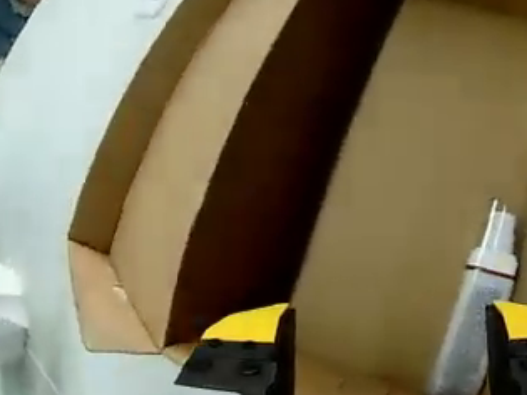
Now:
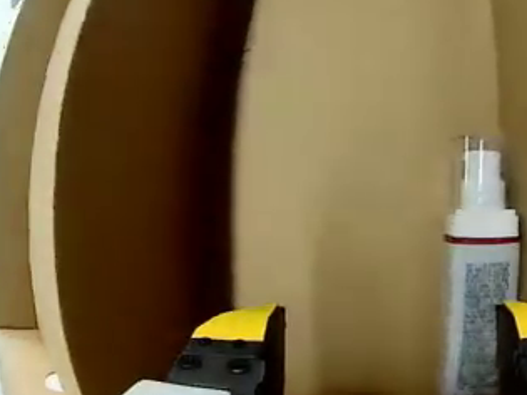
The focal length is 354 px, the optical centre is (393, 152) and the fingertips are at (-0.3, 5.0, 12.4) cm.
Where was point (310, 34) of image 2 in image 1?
[407, 103]
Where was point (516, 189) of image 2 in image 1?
[521, 244]
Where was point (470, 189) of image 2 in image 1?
[490, 237]
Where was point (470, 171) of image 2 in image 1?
[493, 225]
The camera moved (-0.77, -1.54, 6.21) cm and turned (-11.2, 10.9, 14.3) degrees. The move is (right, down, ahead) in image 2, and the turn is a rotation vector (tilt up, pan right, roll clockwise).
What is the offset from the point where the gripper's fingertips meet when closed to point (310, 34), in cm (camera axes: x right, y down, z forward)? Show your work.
Match in image 1: (407, 103)
Lens distortion: small
Without the rotation = (407, 103) rotated by (11.2, -10.9, -14.3) degrees = (316, 35)
Disparity in x = 316 - 310 = 6 px, too small to triangulate
Estimated depth: about 16.4 cm
Right of the camera: about -4.1 cm
Down from the camera: about -5.8 cm
Offset = (right, down, depth) - fingertips = (-4.1, -5.8, 16.4) - (-0.3, 5.0, 12.4) = (-3.8, -10.8, 4.0) cm
Between the fingers? no
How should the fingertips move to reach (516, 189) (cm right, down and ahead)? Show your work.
Match in image 1: (521, 244)
Lens distortion: too large to triangulate
Estimated depth: about 14.1 cm
Right of the camera: about 5.1 cm
Down from the camera: about 1.5 cm
Offset = (right, down, depth) - fingertips = (5.1, 1.5, 14.1) - (-0.3, 5.0, 12.4) = (5.4, -3.5, 1.7) cm
Between the fingers? no
